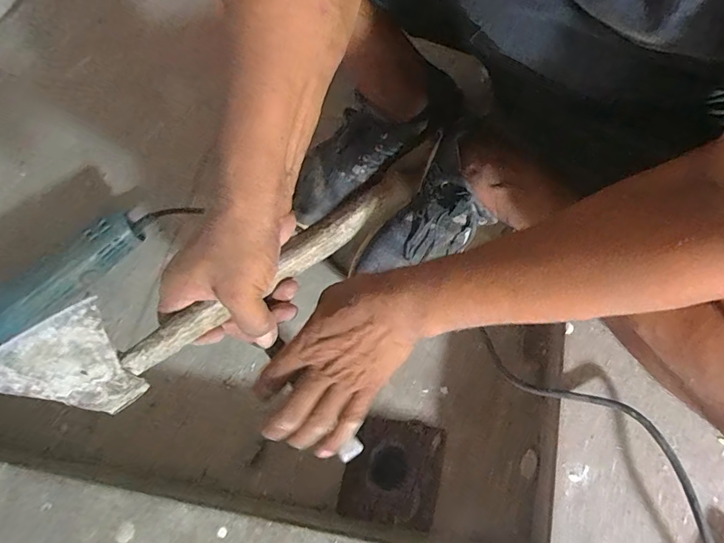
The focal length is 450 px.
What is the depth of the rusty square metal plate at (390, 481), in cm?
50.0
